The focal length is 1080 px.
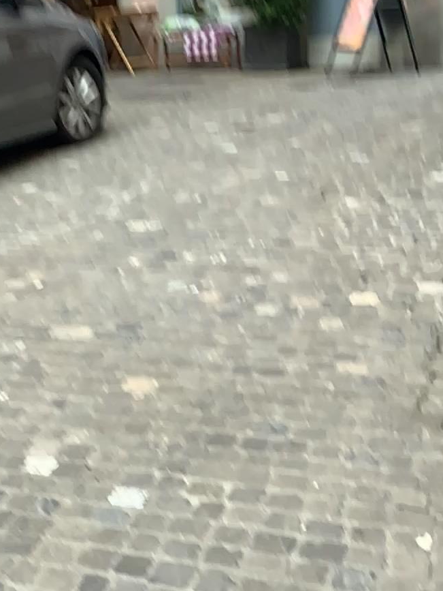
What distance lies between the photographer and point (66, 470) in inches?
116

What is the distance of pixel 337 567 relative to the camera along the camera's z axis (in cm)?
248

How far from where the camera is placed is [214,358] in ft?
12.2

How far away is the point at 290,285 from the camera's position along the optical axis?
4455mm

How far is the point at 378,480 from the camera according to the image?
9.43 ft

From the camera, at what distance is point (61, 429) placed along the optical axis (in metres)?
3.19

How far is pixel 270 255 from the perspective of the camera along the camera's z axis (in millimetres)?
4882

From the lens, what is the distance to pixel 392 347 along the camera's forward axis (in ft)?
12.4

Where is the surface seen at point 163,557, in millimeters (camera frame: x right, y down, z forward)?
(-135, 615, 2523)

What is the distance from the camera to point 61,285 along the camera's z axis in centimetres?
457
